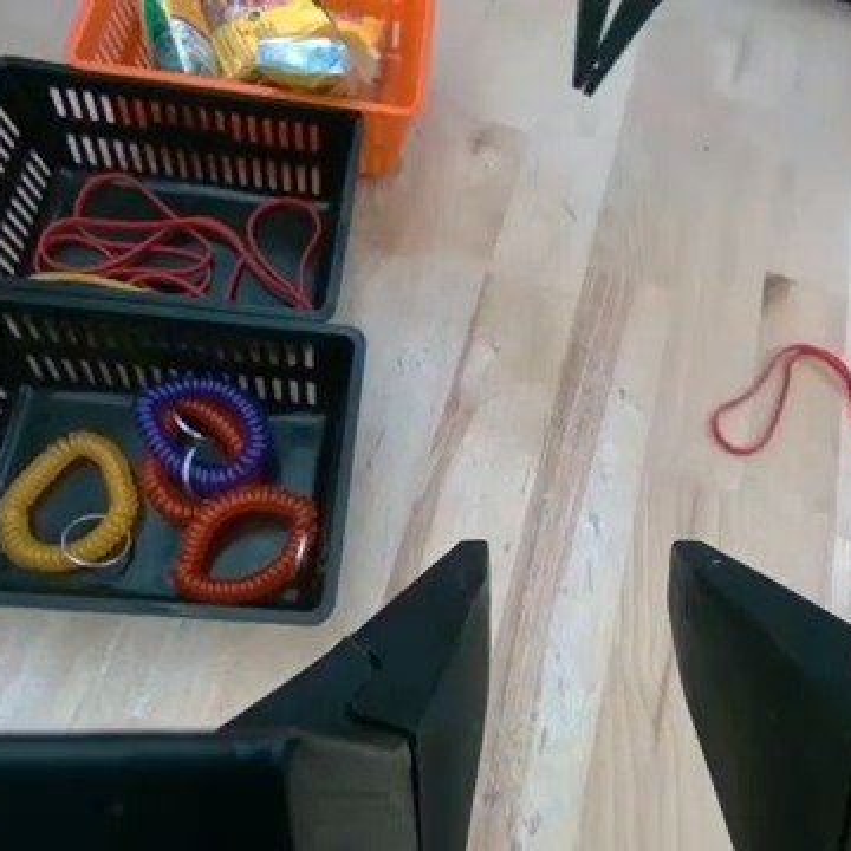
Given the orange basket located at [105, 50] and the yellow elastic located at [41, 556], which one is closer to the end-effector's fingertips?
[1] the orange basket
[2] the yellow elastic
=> [2] the yellow elastic
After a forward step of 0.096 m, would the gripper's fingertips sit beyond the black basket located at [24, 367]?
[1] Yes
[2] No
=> [2] No
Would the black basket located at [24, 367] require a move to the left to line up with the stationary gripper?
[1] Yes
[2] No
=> [2] No
